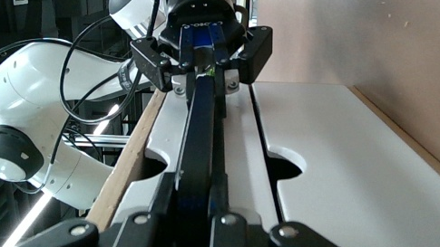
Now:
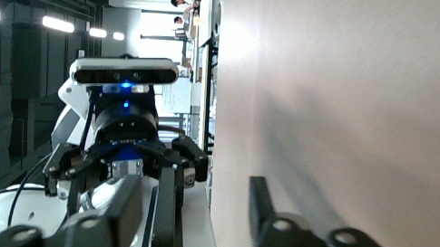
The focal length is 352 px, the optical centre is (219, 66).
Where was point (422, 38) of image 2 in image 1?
out of view
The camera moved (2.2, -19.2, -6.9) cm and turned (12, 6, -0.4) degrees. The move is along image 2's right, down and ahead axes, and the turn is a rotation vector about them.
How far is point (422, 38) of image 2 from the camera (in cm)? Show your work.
In image 1: out of view, so can't triangulate
Depth by eye ≈ 21.4 cm
